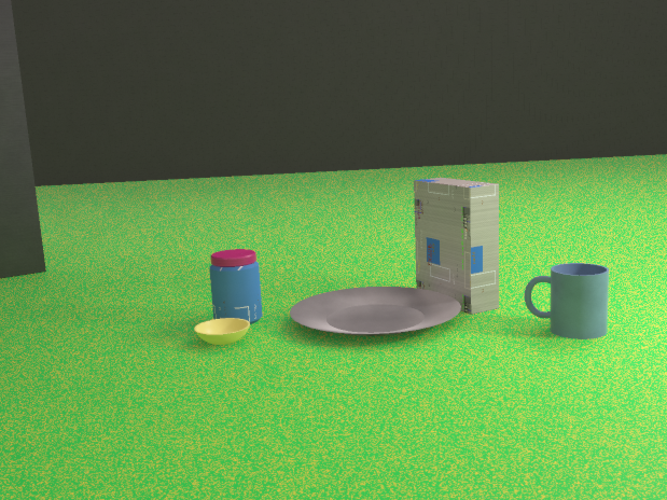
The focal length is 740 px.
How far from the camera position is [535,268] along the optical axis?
4.790ft

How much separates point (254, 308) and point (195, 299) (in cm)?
21.8

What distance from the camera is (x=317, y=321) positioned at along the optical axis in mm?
1147

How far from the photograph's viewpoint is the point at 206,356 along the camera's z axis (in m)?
1.040

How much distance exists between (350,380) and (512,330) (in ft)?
0.975

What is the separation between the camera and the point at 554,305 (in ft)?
3.460

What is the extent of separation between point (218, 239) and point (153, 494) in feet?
4.262

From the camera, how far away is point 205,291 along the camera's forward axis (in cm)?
140.5

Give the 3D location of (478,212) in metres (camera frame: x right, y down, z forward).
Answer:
(0.226, -0.058, 1.150)

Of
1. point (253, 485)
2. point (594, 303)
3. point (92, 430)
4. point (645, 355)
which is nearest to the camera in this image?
point (253, 485)

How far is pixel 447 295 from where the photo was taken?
47.89 inches

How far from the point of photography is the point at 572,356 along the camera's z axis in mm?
971

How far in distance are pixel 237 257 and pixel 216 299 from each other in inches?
3.06

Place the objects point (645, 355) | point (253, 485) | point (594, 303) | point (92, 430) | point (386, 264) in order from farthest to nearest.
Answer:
point (386, 264) > point (594, 303) > point (645, 355) > point (92, 430) > point (253, 485)

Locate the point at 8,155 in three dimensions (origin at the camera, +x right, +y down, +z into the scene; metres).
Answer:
(-0.683, -0.198, 1.564)

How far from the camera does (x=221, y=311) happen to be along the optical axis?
45.96 inches

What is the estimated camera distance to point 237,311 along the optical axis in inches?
45.74

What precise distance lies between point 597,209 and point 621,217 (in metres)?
0.146

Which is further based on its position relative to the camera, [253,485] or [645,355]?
[645,355]

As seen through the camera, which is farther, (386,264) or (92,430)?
(386,264)

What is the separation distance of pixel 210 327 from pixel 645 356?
0.616m

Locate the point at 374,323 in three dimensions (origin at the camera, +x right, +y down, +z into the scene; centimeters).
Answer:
(6.3, 11.4, 113.9)
